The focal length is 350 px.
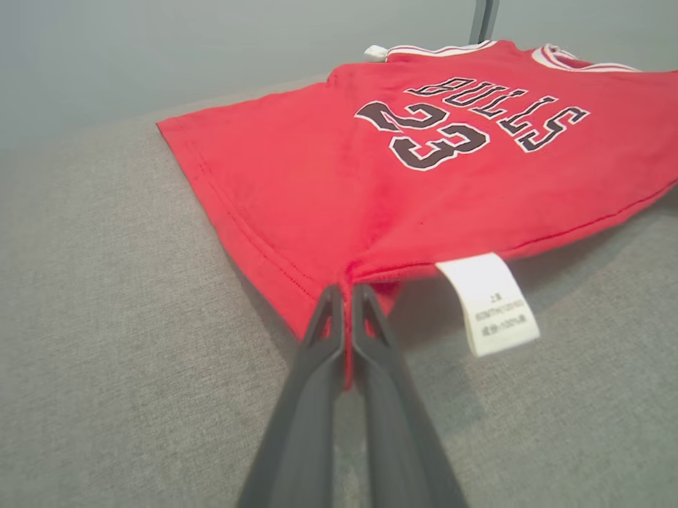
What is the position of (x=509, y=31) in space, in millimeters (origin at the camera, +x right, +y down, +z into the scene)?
(390, -512, 753)

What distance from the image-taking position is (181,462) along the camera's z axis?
147mm

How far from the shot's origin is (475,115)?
276 mm

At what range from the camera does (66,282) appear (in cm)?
20.6

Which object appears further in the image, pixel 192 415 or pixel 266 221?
pixel 266 221

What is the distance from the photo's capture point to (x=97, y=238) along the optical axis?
0.23 meters

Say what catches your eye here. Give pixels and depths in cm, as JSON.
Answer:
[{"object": "garment", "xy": [326, 190], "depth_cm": 21.9}]

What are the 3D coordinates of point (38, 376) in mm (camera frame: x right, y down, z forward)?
(-149, 61, 172)

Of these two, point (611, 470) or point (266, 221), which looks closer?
point (611, 470)

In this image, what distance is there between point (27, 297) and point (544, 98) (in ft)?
1.30

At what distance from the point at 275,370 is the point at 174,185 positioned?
16.7cm

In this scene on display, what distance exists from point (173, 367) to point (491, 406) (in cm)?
15.1

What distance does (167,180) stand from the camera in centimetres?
26.3

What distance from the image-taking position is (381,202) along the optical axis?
0.677ft

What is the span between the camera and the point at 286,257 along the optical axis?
0.609ft

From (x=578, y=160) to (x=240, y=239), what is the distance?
22.2 centimetres

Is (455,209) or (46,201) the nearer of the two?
(455,209)

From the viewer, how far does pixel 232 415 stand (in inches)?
6.15
